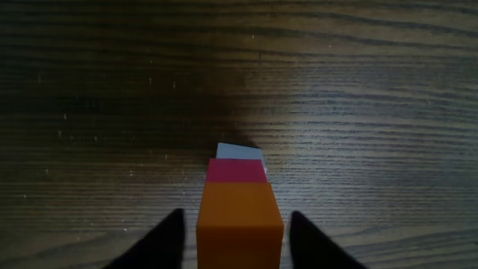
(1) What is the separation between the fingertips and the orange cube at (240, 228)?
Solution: approximately 0.030m
